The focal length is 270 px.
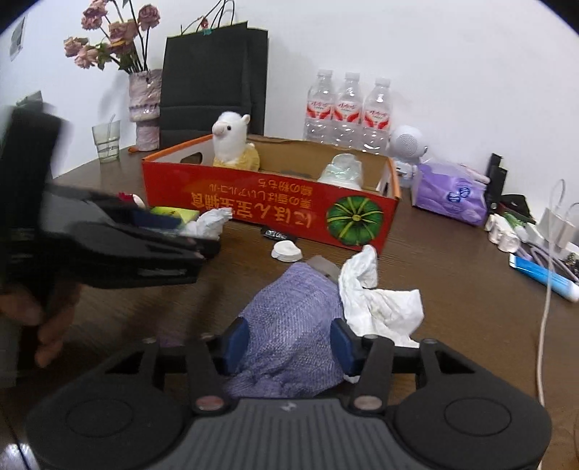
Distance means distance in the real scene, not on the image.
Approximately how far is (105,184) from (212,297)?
1.330 ft

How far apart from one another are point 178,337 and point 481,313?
0.279 meters

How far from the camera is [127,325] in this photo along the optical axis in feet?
0.585

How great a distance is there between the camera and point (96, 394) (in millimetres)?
49

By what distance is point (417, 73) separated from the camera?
42.9cm

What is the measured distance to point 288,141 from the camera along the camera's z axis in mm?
452

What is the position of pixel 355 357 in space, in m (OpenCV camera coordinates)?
(0.024, 0.035, 0.091)

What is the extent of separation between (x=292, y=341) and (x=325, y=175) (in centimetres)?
30.7

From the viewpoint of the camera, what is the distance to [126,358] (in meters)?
0.072

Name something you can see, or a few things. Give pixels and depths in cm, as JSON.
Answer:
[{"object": "black bag", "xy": [213, 80], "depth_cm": 47.1}, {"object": "white alpaca plush", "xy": [231, 141], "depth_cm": 36.8}, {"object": "flower vase", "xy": [144, 109], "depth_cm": 54.9}, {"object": "red cardboard box", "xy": [253, 203], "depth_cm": 29.0}, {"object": "purple tissue pack", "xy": [448, 195], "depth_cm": 38.1}, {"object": "small dark bar", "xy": [278, 235], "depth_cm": 29.1}]

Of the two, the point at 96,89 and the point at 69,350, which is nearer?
the point at 69,350

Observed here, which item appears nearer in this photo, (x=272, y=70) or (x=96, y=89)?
(x=272, y=70)

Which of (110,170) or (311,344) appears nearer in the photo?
(311,344)

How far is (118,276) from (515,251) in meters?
0.511

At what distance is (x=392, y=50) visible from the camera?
16.37 inches

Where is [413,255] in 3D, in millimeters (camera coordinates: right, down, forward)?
(146, -6, 295)

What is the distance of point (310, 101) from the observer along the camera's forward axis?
1.642 feet

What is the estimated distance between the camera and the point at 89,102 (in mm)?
705
